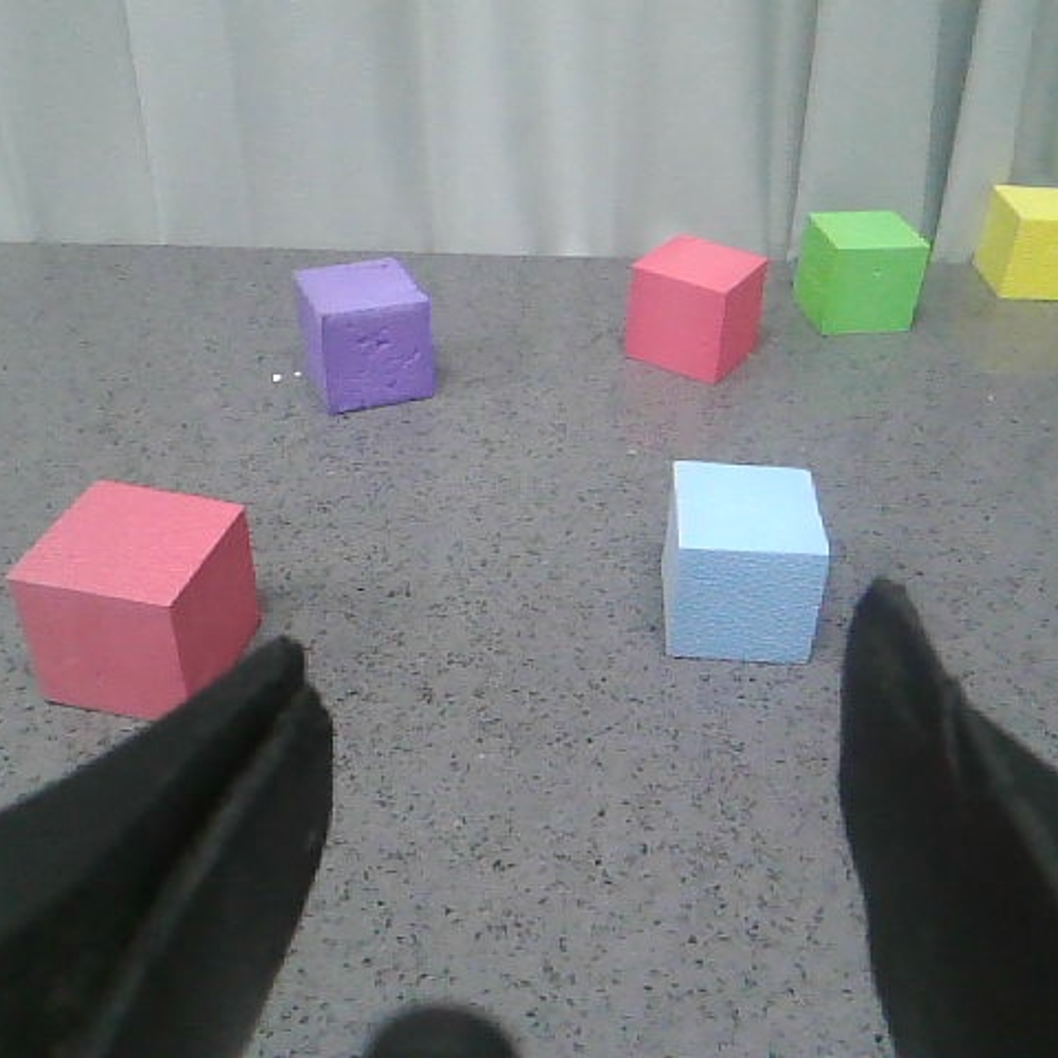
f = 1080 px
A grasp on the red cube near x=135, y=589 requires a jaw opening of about 9.2 centimetres.
